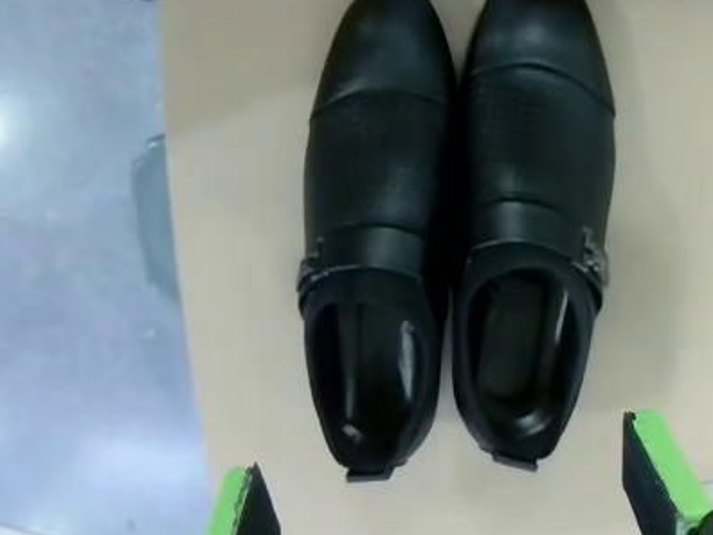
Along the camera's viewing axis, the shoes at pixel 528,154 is twelve inches out.
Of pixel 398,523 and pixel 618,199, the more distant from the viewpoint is pixel 398,523.
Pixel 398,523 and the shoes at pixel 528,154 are eleven inches apart.
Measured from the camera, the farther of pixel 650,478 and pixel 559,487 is pixel 559,487.
